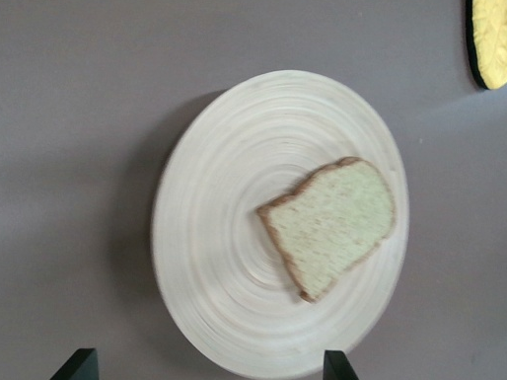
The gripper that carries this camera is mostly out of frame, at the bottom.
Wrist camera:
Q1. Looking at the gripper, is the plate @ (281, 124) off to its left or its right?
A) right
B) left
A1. A)

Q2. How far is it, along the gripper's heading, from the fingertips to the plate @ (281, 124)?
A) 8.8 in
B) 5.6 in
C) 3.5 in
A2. A)

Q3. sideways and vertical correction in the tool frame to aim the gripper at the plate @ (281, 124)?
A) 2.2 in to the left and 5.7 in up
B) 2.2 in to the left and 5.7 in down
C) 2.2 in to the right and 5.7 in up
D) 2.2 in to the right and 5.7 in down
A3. C)

